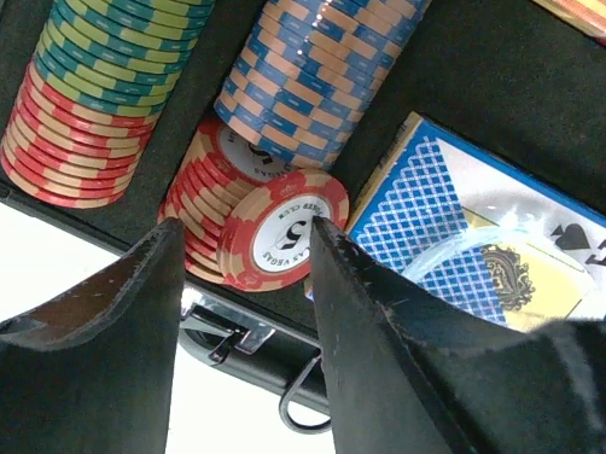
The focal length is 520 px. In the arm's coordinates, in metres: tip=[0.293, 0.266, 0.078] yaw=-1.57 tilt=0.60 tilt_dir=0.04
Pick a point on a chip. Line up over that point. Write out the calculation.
Chip: at (268, 230)
Where the gripper would land: (247, 228)
Gap right in the image ≈ 0.006 m
Gap up in the image ≈ 0.003 m
Image right, in the arm's axes = (cos(yaw), sin(yaw)) = (cos(-1.57), sin(-1.57)) = (0.001, -1.000)
Image up, in the arm's axes = (-sin(yaw), cos(yaw)) = (1.000, 0.001)
Move = gap right × image right + gap up × image up = 0.006 × (0.001, -1.000) + 0.003 × (1.000, 0.001) = (0.003, -0.006) m
Target = tip + move = (0.293, 0.266) + (0.003, -0.006) = (0.296, 0.260) m
Distance to move = √(0.003² + (-0.006)²) = 0.007 m
Already lined up (within 0.02 m)? 0.007 < 0.02, so yes
